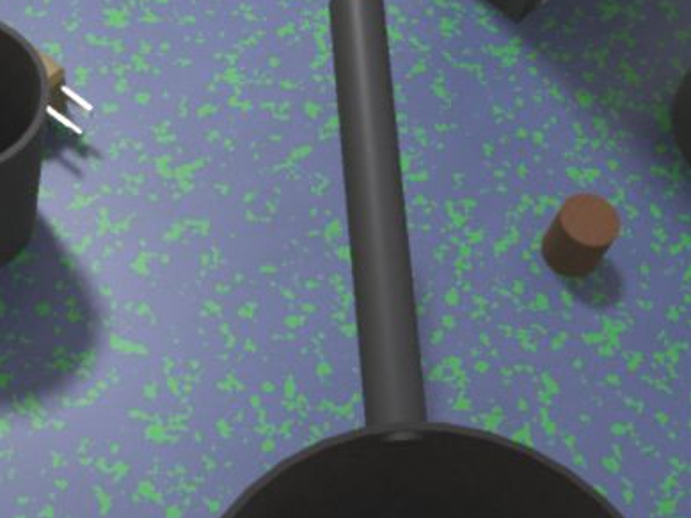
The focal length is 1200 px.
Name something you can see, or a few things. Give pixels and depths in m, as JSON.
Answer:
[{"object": "cylinder", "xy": [579, 235], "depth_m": 0.532}]

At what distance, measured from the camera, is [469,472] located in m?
0.43

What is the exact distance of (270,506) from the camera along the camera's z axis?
41.8 cm

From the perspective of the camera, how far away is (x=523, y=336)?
538 mm

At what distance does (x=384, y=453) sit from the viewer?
421mm

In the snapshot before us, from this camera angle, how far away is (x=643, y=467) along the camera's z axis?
51.6 cm
